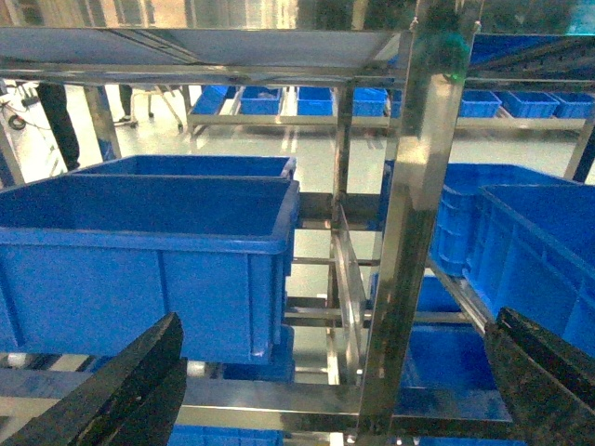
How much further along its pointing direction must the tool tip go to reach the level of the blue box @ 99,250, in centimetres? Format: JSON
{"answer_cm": 27.4}
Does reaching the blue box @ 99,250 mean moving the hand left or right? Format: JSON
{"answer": "left"}
